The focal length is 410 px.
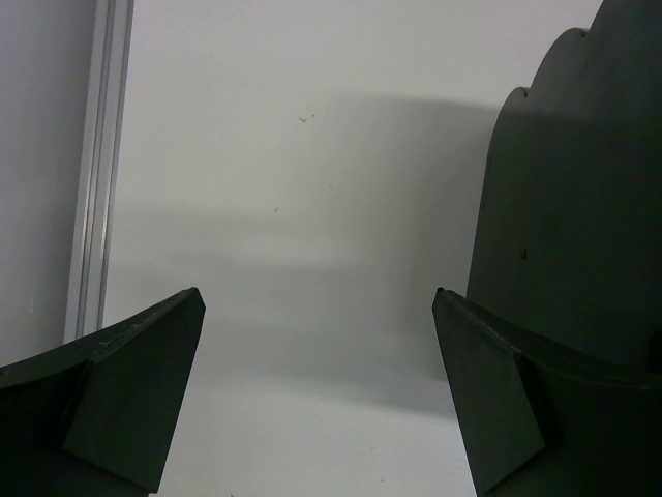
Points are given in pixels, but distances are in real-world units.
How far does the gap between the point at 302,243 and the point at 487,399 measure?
7.71 inches

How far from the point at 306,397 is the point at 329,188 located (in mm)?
145

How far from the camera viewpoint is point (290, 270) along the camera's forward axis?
0.283 meters

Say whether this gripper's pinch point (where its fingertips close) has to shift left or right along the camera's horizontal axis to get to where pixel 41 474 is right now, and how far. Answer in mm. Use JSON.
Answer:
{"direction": "left", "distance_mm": 44}

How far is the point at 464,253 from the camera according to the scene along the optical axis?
27.3 cm

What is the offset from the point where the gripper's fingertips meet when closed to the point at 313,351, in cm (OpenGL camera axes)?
(-0.8, -5.2, -13.1)

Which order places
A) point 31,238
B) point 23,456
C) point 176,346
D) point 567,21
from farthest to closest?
point 31,238 > point 567,21 > point 176,346 > point 23,456

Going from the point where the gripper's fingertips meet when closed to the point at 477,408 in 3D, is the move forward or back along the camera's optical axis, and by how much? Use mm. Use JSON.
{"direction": "back", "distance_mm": 40}

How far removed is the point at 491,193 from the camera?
24.8cm

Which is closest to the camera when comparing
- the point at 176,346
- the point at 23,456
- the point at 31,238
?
the point at 23,456

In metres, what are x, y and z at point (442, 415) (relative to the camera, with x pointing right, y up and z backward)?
(0.072, -0.112, -0.271)

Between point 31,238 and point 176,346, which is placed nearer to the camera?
point 176,346

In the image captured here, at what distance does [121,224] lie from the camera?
0.296 meters

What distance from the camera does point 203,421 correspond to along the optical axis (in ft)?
0.939

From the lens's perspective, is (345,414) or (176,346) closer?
(176,346)

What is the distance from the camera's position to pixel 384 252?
0.278 meters

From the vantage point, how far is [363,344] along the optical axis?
27.7cm

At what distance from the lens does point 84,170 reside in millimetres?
319

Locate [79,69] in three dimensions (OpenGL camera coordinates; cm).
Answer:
(-23.2, 16.2, -36.3)

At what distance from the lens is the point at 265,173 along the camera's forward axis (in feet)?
0.941

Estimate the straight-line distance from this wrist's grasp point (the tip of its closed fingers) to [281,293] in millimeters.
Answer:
138

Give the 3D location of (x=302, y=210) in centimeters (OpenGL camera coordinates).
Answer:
(-2.3, 2.7, -28.4)

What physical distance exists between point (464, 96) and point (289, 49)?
0.421 ft

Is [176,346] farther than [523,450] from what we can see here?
Yes

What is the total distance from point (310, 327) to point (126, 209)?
0.160 meters

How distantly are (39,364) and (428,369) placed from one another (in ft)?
0.772

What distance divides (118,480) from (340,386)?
0.649 ft
